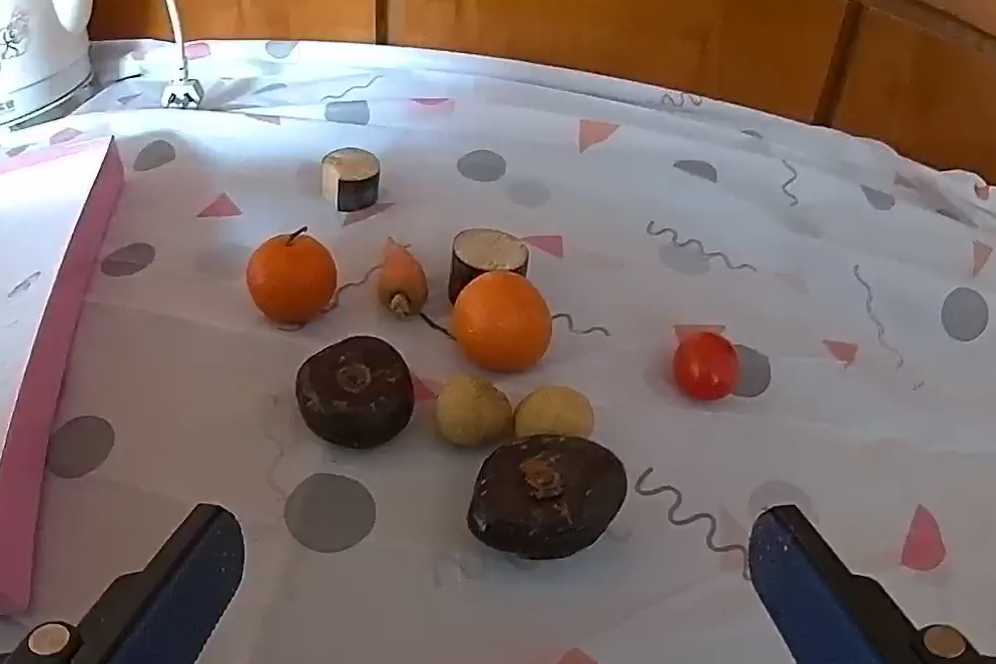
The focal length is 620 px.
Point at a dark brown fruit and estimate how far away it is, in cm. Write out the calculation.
Pixel: (355, 388)
Opposite edges: (301, 416), (409, 373)
Apparent size = √((409 - 301)² + (416 - 373)²) = 116 px
True size ≈ 4.1 cm
Depth = focal length × true size / apparent size = 620 × 4.1 / 116 = 21.9 cm
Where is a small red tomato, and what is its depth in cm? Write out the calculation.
Pixel: (705, 361)
Opposite edges: (705, 332), (705, 401)
Apparent size = 401 - 332 = 69 px
True size ≈ 2.9 cm
Depth = focal length × true size / apparent size = 620 × 2.9 / 69 = 26.1 cm
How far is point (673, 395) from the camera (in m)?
0.252
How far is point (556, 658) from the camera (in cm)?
16.1
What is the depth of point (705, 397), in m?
0.245
